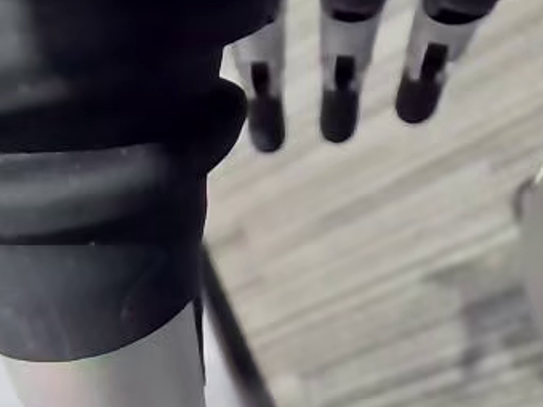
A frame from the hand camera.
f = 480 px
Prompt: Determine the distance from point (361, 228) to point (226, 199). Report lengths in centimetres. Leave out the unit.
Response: 20.2

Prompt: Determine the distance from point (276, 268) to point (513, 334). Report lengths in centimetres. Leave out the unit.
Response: 30.0

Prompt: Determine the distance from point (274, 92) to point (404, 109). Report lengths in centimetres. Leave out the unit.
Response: 5.9

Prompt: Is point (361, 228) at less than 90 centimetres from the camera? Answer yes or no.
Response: Yes.

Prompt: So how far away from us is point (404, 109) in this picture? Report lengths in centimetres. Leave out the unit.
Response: 18.2

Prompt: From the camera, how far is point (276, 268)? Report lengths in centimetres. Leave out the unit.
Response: 65.7

